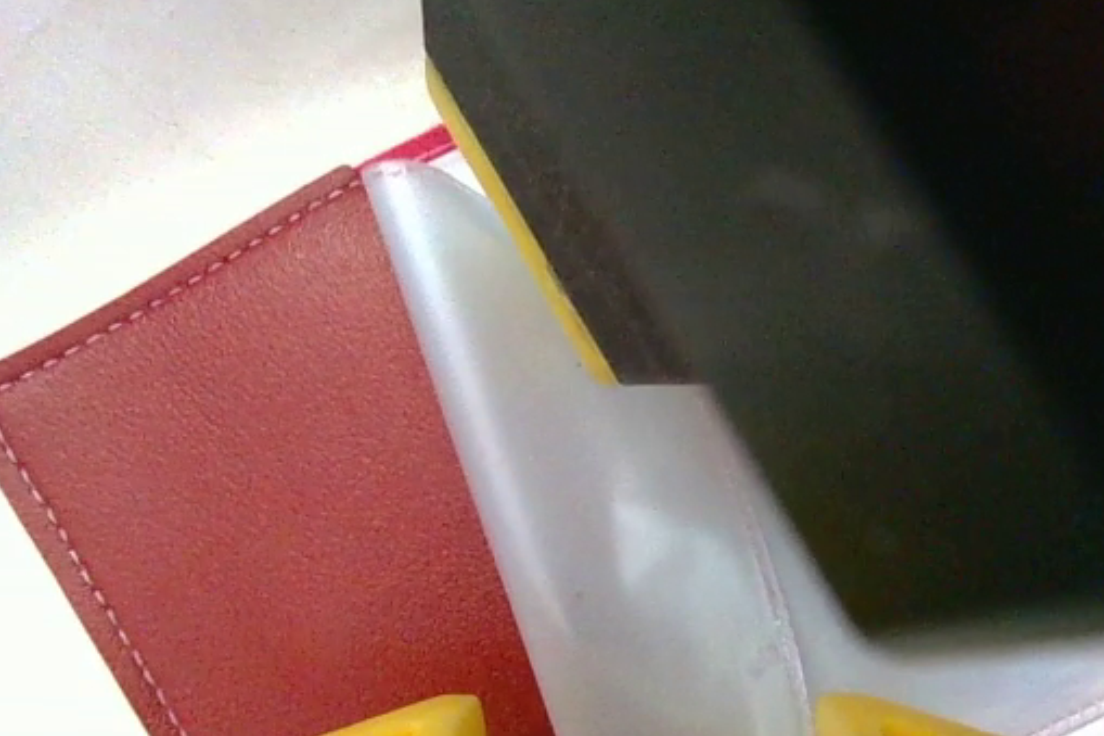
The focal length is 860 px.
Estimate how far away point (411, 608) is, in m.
0.114
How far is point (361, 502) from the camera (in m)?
0.115
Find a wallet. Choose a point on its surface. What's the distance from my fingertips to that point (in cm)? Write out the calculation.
Where the fingertips would meet: at (648, 735), depth: about 9.4 cm
Wallet: at (226, 463), depth: about 11.6 cm
Forward = object depth - fingertip depth = 11.6 - 9.4 = 2.2 cm
Right of the fingertips: about -5.7 cm
Down from the fingertips: about -2.9 cm
Total distance = sqrt(forward^2 + right^2 + down^2) = sqrt(2.2^2 + (-5.7)^2 + (-2.9)^2) = 6.8 cm
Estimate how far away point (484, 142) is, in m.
0.074
